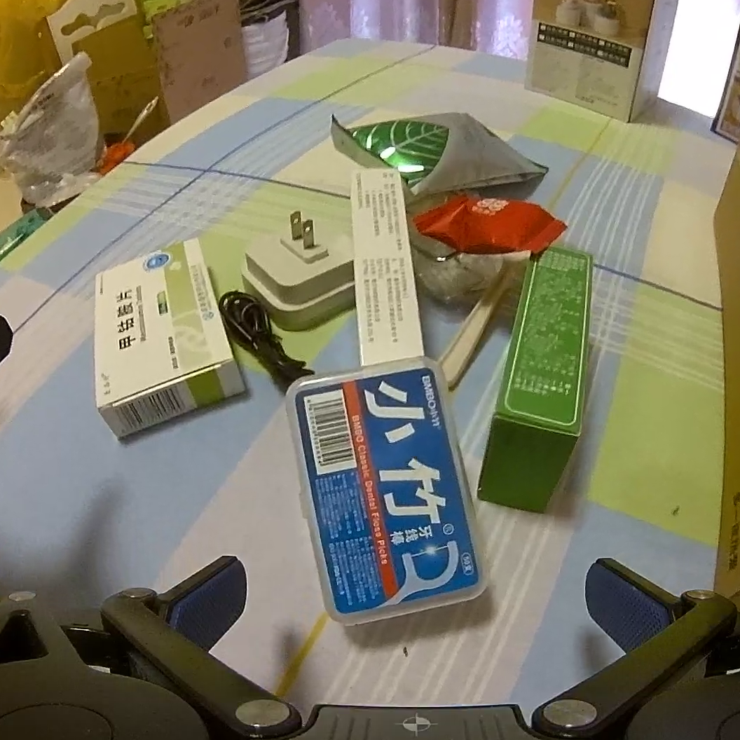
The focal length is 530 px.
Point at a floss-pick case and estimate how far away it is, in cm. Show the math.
Pixel: (386, 488)
Opposite edges: (358, 370), (410, 613)
Size in pixels = sqrt((410 - 358)^2 + (613 - 370)^2) = 249 px
Real size ≈ 8.3 cm
Distance = focal length * real size / size in pixels = 530 * 8.3 / 249 = 17.7 cm
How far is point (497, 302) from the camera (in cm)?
27.6
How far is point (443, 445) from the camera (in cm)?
17.3
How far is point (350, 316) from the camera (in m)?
0.283
